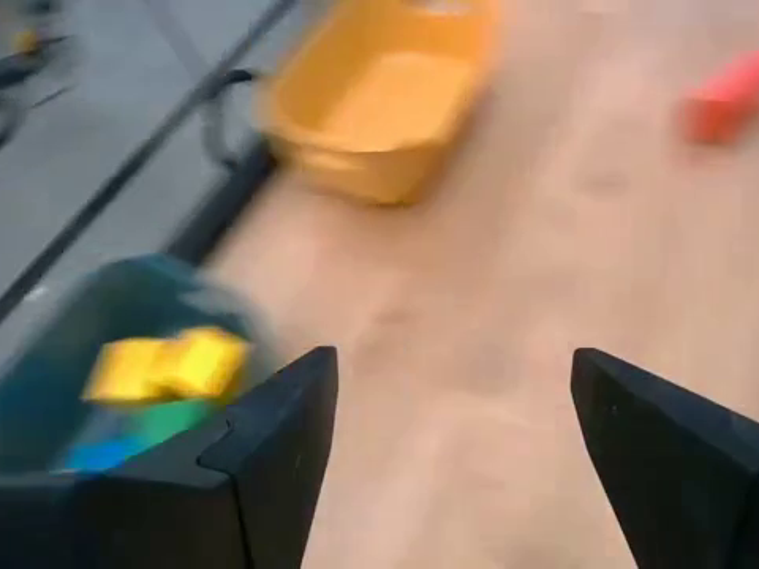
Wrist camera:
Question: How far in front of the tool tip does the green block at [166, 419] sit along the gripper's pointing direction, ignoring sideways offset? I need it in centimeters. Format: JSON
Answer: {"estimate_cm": 9.5}

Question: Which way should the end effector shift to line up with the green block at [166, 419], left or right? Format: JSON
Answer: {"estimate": "left"}

